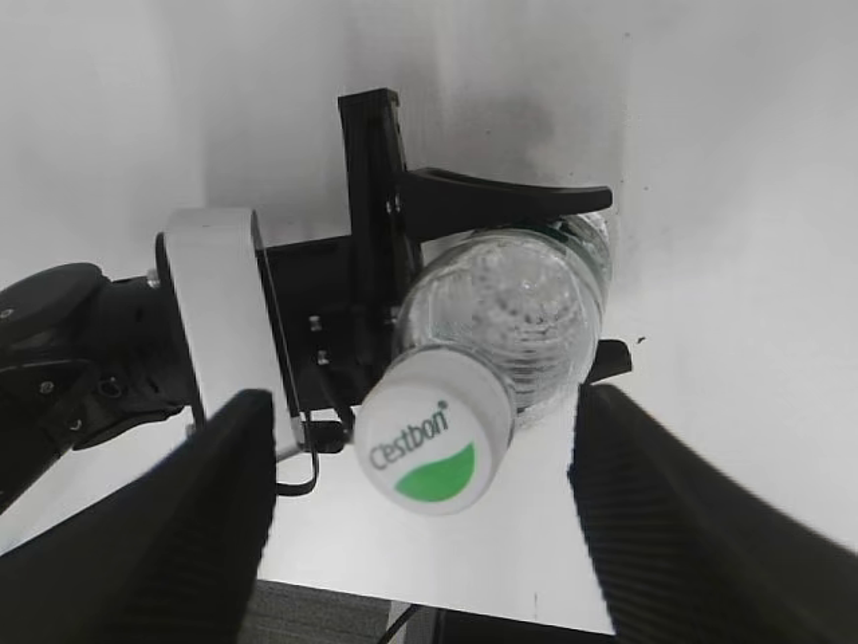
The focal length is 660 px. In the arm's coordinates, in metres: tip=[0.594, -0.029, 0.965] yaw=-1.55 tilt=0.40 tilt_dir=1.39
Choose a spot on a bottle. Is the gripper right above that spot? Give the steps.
Bottle: pixel (499, 325)
Going straight down, the gripper lands at: (447, 405)
Gap right in the image ≈ -0.004 m
Gap up in the image ≈ -0.004 m
Image right, in the arm's axes = (cos(yaw), sin(yaw)) = (cos(-1.55), sin(-1.55)) = (0.021, -1.000)
Image up, in the arm's axes = (-sin(yaw), cos(yaw)) = (1.000, 0.021)
Move = gap right * image right + gap up * image up = -0.004 * (0.021, -1.000) + (-0.004) * (1.000, 0.021) = (-0.004, 0.004) m
Target = tip + move = (0.594, -0.029) + (-0.004, 0.004) = (0.590, -0.025) m
Length of the move = sqrt((-0.004)^2 + 0.004^2) = 0.006 m
Lined up (within 0.02 m)? 0.006 < 0.02, so yes
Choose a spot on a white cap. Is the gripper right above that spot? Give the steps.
White cap: pixel (433, 428)
Going straight down, the gripper lands at: (447, 405)
Gap right in the image ≈ -0.002 m
Gap up in the image ≈ -0.005 m
Image right, in the arm's axes = (cos(yaw), sin(yaw)) = (cos(-1.55), sin(-1.55)) = (0.021, -1.000)
Image up, in the arm's axes = (-sin(yaw), cos(yaw)) = (1.000, 0.021)
Move = gap right * image right + gap up * image up = -0.002 * (0.021, -1.000) + (-0.005) * (1.000, 0.021) = (-0.005, 0.002) m
Target = tip + move = (0.594, -0.029) + (-0.005, 0.002) = (0.589, -0.027) m
Length of the move = sqrt((-0.005)^2 + 0.002^2) = 0.005 m
Lined up (within 0.02 m)? 0.005 < 0.02, so yes
